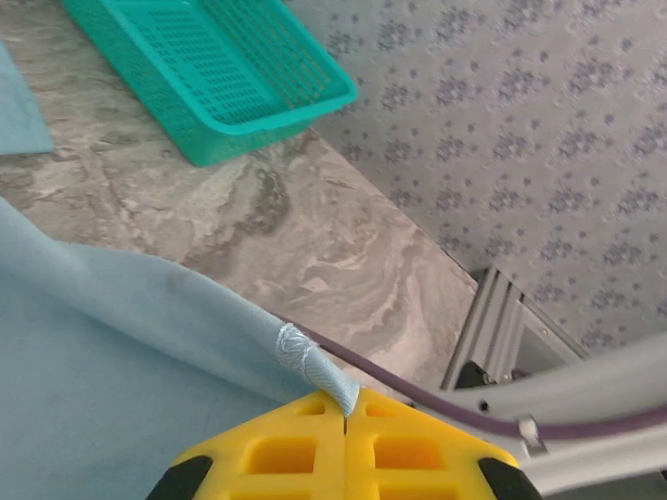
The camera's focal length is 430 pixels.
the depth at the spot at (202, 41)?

639 millimeters

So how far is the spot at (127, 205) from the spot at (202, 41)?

332 millimeters

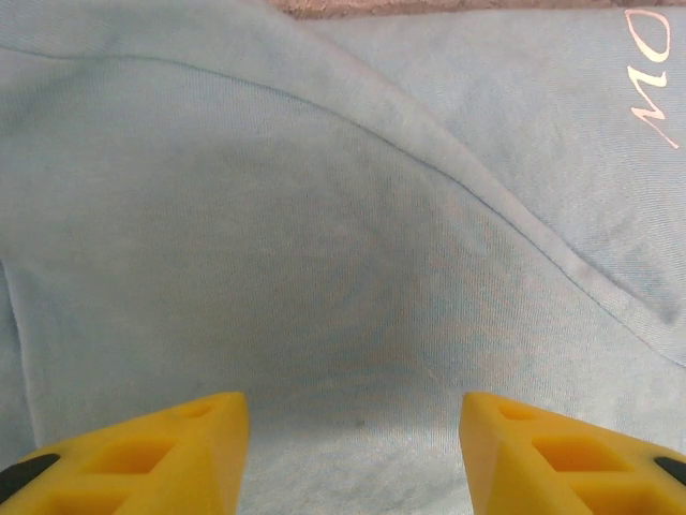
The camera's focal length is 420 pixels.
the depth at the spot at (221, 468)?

77 millimeters

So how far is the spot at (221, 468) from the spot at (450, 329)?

72 millimeters

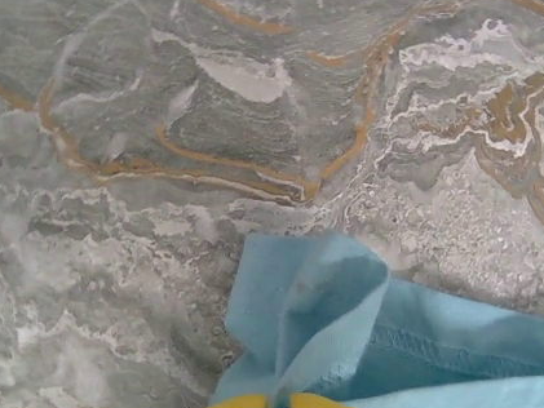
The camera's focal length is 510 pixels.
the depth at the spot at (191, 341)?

146 millimeters

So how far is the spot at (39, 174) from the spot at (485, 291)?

136 millimeters

